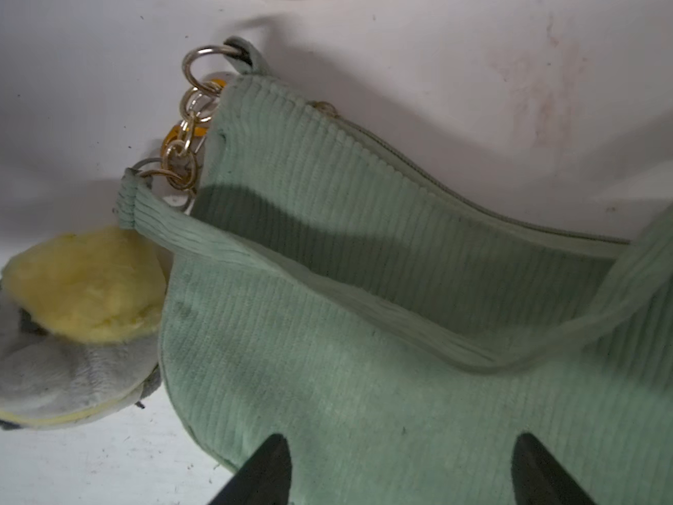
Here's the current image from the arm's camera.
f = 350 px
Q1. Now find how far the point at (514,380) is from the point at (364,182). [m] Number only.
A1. 0.087

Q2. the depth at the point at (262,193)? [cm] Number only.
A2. 14.8

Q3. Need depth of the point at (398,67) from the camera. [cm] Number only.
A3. 15.0

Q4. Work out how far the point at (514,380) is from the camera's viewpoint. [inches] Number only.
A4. 4.5

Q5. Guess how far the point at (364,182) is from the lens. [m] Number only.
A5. 0.133

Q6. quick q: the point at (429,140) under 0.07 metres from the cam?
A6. No.

